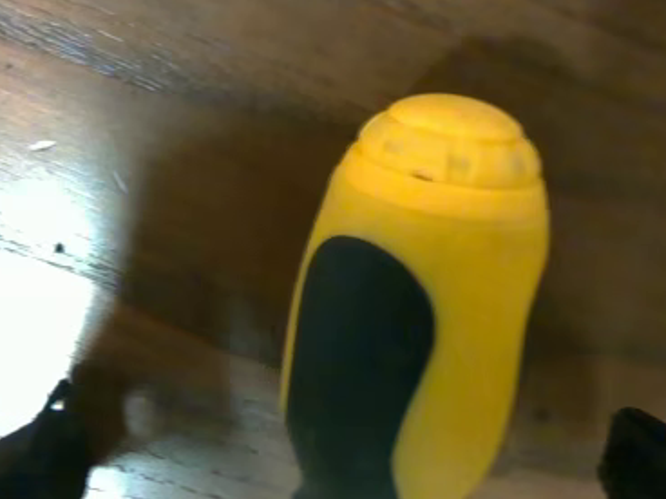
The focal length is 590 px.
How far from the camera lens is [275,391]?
97mm

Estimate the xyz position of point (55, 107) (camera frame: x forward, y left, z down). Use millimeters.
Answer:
(82, 39, -20)

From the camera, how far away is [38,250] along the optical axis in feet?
0.29

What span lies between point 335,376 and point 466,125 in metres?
0.03

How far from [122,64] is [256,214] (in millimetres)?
28

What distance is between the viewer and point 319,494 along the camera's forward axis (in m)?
0.07

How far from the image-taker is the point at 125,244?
0.09m

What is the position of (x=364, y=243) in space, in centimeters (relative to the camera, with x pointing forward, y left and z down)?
(6.2, -0.3, -0.1)

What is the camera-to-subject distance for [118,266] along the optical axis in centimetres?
9.0

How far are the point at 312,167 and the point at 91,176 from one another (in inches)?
1.26

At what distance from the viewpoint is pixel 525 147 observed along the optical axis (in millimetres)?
64

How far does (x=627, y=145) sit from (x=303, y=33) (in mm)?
50

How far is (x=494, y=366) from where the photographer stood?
64 millimetres

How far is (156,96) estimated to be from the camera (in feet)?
0.27

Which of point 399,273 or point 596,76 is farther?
point 596,76

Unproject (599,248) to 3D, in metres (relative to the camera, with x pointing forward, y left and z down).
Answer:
(0.091, -0.042, 0.000)

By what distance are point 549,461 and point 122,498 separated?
7.5 cm

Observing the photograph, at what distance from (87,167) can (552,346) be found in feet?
0.25

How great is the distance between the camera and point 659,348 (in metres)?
0.10

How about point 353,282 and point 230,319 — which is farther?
point 230,319

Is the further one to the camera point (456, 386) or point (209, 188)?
point (209, 188)
